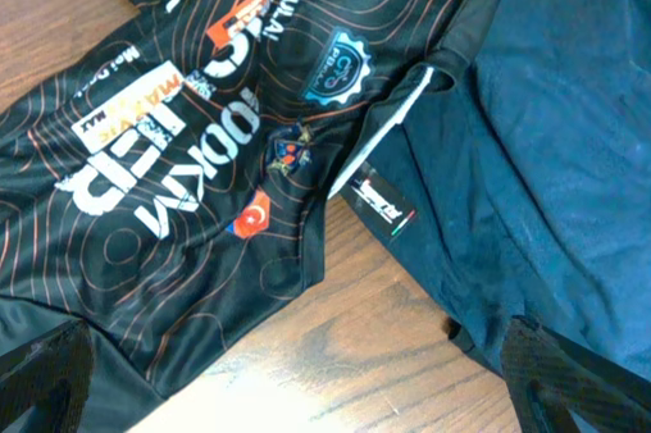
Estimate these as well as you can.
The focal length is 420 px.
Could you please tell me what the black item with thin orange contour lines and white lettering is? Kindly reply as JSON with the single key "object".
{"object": "printed sports jersey"}
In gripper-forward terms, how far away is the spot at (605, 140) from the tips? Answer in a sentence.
The approach depth from the fingertips to the spot at (605, 140) is about 7.0 inches.
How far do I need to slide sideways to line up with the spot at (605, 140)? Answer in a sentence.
To be in line with the spot at (605, 140), the fingertips should slide 7.6 inches right.
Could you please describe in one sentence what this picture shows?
A black patterned jersey with printed logos lies beside a plain dark blue piece of fabric, with dark gripper fingers visible at the lower corners.
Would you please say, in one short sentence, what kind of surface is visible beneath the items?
The items are lying on a brown wood-grain surface.
